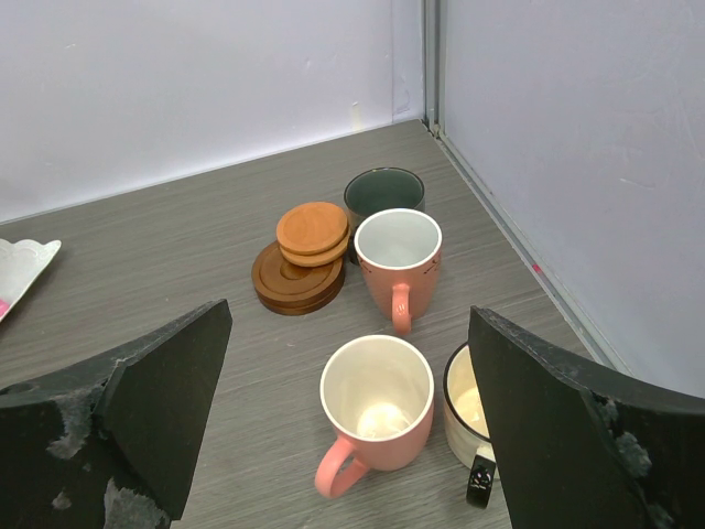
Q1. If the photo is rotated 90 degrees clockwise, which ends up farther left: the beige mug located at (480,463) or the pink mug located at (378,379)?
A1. The beige mug

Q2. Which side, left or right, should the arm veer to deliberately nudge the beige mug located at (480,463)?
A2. Right

